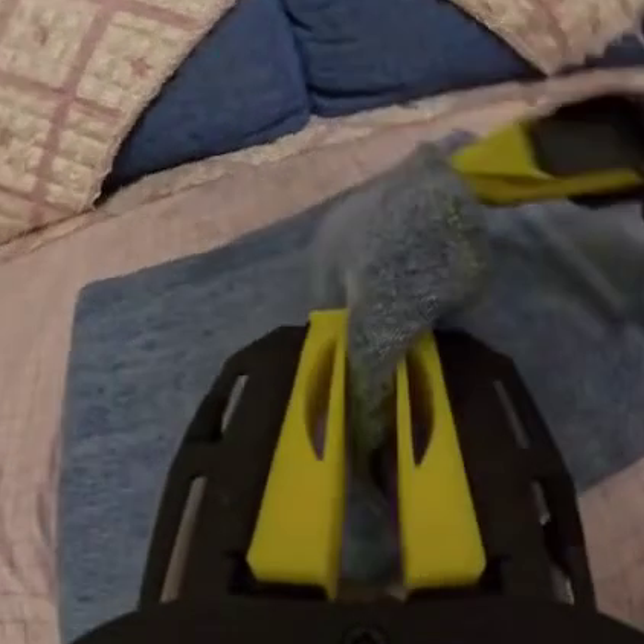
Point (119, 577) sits 29 centimeters from the camera.
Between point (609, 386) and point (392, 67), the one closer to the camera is point (609, 386).
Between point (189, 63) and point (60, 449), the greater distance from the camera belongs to point (189, 63).
